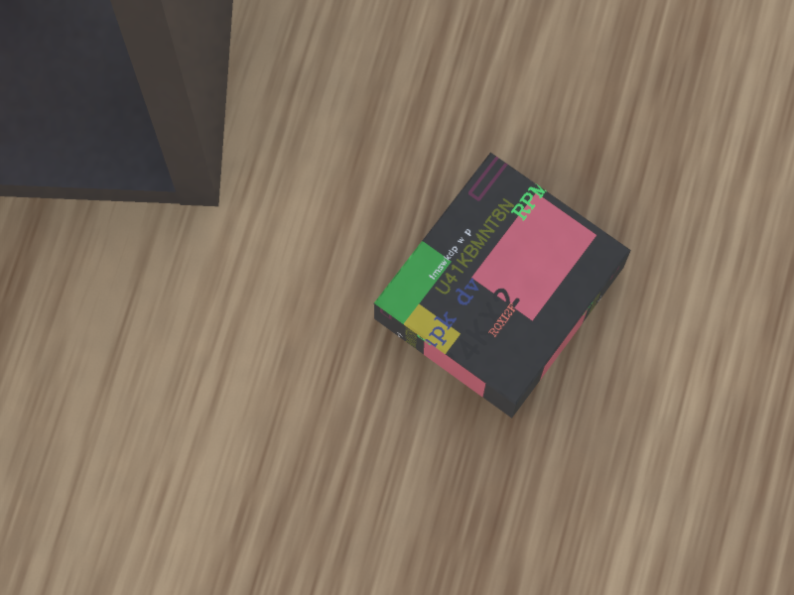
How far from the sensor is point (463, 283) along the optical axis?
807mm

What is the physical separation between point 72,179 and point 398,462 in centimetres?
18.1

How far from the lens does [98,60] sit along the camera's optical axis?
84.4 centimetres

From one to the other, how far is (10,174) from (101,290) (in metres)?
0.062

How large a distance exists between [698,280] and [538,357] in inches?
3.38

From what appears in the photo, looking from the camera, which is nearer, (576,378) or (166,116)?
(166,116)

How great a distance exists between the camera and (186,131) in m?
0.753

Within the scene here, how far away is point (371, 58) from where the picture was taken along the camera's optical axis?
862 millimetres

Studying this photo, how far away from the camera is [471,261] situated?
0.809 m

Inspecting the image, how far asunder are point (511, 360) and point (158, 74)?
195 mm

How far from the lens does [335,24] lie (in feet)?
2.842

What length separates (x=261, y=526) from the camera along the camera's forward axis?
2.655 ft

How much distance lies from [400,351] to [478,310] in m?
0.044

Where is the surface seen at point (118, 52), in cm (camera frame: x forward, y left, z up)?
(84.5, 11.9, 10.5)

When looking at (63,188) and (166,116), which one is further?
(63,188)

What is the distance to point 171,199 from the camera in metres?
0.840

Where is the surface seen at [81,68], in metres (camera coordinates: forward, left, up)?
(0.843, 0.134, 0.097)

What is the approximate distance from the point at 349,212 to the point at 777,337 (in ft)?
0.617

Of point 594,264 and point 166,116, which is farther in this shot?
point 594,264

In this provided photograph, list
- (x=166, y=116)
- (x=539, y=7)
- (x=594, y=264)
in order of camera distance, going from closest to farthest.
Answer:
(x=166, y=116), (x=594, y=264), (x=539, y=7)

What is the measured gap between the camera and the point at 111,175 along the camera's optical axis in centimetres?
83.1

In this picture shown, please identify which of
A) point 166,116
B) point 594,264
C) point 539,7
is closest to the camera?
point 166,116

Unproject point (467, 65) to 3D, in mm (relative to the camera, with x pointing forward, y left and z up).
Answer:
(861, -31, 101)
